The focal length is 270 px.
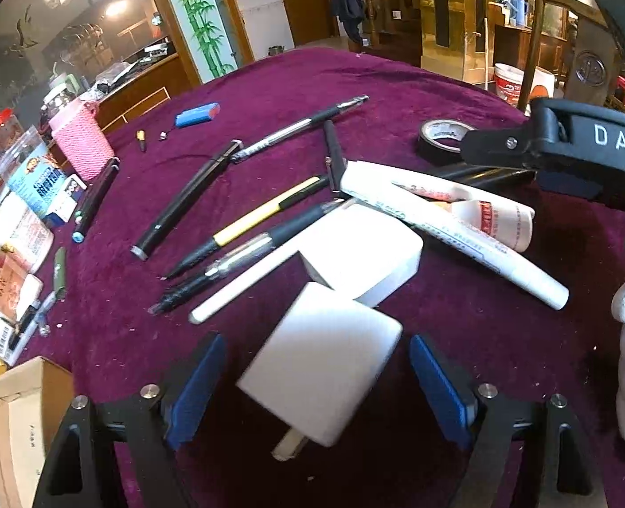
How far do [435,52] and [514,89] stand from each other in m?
0.695

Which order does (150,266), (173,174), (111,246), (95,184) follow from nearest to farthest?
(150,266) → (111,246) → (173,174) → (95,184)

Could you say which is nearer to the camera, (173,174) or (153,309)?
(153,309)

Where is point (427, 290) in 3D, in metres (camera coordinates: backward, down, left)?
(-0.135, 0.019, -0.061)

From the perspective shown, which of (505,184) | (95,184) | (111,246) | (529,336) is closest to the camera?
(529,336)

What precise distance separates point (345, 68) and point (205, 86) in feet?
1.015

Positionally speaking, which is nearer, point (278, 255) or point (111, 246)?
point (278, 255)

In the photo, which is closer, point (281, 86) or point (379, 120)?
point (379, 120)

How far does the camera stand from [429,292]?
0.134m

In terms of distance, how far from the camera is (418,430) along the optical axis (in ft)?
0.314

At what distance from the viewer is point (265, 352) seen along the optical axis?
0.105 meters

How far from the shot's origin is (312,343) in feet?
0.341

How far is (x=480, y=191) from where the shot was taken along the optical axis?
13.9cm

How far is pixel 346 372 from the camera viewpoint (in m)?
0.095

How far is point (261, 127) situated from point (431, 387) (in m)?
0.298

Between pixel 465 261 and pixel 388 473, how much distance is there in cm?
11.9

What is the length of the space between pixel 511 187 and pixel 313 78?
340 mm

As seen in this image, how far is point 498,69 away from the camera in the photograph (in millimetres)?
1408

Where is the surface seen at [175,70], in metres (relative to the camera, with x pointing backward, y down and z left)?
(-0.826, -0.755, 0.567)

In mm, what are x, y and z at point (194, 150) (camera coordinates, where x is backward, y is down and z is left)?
(-292, -126, 143)

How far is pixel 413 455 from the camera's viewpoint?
3.50 inches

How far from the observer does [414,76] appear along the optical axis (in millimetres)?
303

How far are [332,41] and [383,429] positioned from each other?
4965mm
